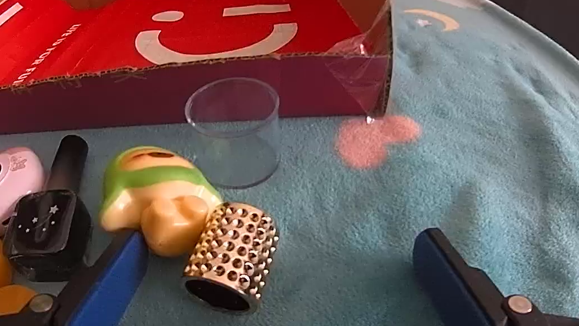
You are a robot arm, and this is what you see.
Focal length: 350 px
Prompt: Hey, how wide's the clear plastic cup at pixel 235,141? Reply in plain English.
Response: About 3.4 cm, judging by the image.

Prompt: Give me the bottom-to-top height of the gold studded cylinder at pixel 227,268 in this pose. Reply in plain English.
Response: It's 2.2 cm tall.

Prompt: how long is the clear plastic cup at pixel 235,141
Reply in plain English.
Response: Somewhere around 5.1 cm.

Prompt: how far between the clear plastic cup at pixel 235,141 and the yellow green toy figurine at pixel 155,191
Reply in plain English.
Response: 3.7 cm or so.

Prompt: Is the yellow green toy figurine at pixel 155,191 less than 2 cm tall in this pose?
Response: no

